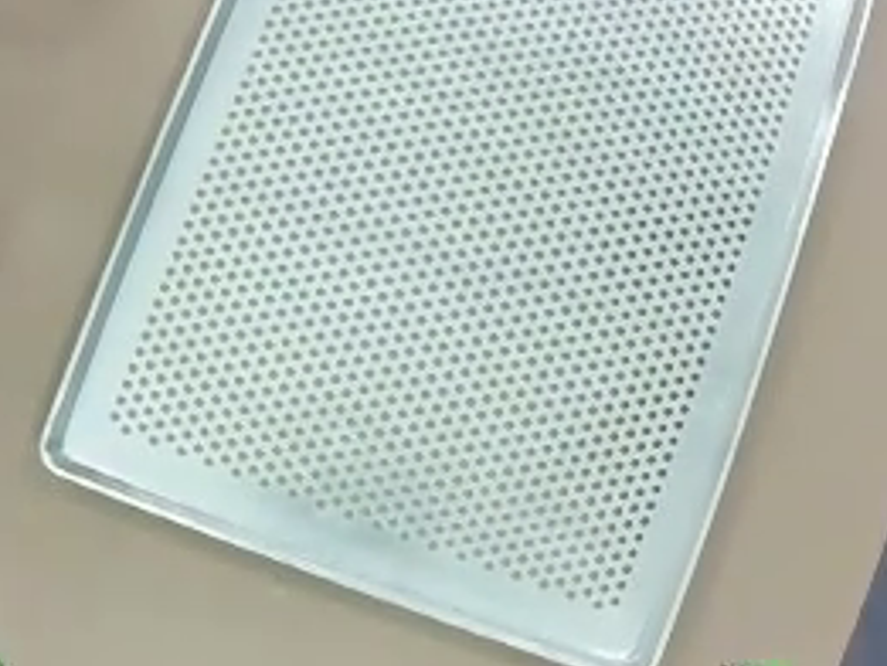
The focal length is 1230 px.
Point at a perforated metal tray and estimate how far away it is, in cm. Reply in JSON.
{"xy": [426, 338], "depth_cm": 57.5}
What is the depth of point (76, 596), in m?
0.56
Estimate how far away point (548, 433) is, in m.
0.57
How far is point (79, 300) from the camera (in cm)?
57.3
